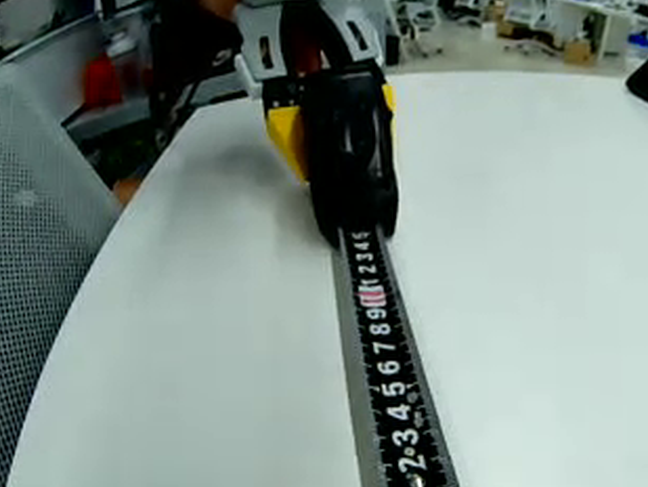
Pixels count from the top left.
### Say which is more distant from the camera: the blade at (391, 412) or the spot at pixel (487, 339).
the spot at pixel (487, 339)

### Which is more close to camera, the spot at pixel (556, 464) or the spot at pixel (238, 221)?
the spot at pixel (556, 464)

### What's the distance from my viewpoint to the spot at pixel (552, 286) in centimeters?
roughly 18.6 centimetres

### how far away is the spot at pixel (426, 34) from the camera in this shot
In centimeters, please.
roughly 428.3 centimetres

